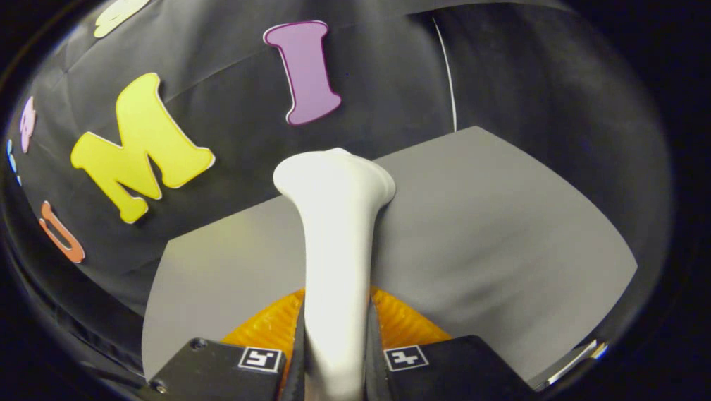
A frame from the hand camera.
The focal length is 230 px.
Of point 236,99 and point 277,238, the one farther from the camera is point 236,99.
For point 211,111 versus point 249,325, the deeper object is point 211,111.
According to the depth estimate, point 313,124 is 20 in from the camera.
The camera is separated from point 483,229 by 6 in.
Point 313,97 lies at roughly 18 in from the camera.
